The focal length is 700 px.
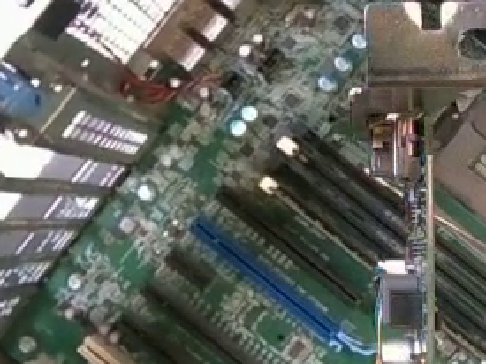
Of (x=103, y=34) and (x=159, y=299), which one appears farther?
(x=159, y=299)

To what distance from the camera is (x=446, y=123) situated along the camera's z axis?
0.34m

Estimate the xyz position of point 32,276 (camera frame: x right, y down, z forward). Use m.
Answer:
(-0.102, 0.047, 0.357)

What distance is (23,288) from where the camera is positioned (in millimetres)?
359

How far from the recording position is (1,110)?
0.26 m

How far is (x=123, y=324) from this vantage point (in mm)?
353

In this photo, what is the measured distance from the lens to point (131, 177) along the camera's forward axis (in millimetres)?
369

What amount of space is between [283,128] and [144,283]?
10.7cm

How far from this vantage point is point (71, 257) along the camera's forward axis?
1.221 feet

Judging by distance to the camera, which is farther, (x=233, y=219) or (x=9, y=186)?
(x=233, y=219)

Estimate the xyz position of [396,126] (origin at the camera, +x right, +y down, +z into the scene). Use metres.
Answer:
(0.032, -0.012, 0.145)

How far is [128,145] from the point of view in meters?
0.34

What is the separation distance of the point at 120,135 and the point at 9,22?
107 mm

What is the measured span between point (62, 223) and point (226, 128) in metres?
0.09

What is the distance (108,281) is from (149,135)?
7.9 centimetres

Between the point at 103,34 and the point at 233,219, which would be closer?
the point at 103,34

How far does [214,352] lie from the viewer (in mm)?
348
